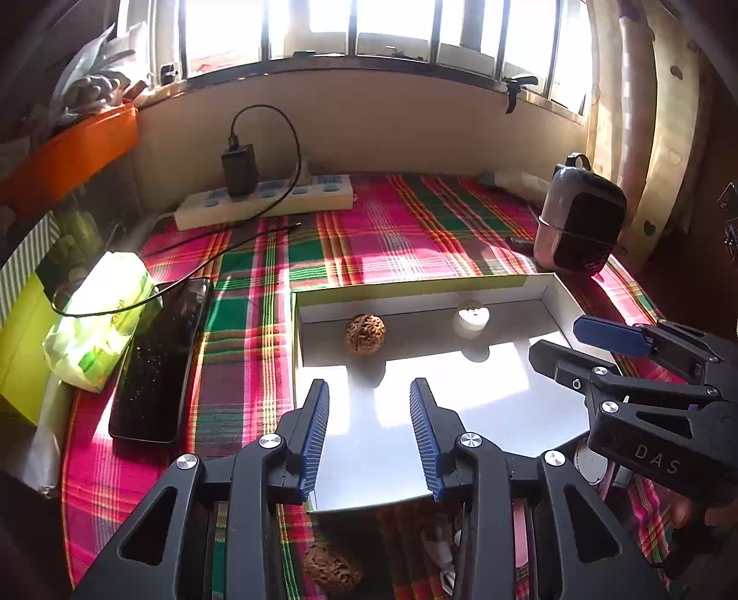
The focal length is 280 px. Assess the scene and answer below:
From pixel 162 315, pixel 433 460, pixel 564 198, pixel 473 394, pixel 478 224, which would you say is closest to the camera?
pixel 433 460

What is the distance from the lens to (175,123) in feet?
1.008

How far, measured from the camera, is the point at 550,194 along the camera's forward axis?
0.247m

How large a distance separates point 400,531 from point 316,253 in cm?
25.7

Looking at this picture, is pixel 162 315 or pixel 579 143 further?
pixel 579 143

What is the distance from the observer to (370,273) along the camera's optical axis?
0.888 feet

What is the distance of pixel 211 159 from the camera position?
37.3cm

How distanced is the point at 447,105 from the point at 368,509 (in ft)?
1.841

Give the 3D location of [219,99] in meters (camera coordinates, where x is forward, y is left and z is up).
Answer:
(0.308, 0.236, 0.340)

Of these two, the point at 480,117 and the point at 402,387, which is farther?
the point at 480,117

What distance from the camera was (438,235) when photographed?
12.93 inches

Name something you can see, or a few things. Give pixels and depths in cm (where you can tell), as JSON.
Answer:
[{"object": "black charger", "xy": [239, 169], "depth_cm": 30.9}, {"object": "black phone", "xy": [161, 360], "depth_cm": 17.7}, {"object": "green tissue pack", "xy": [99, 319]}, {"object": "plaid cloth", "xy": [369, 230], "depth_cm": 32.4}, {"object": "small white round cap", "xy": [469, 317], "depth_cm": 21.1}, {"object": "walnut", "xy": [364, 333], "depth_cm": 19.2}]

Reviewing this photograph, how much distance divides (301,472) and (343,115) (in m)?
0.486

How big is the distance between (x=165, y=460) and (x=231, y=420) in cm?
6.0

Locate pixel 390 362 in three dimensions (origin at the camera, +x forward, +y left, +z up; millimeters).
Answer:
(202, -16, -35)

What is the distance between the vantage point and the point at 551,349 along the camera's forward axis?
0.123 m

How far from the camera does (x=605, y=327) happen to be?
13.3cm

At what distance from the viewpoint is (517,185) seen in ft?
1.378
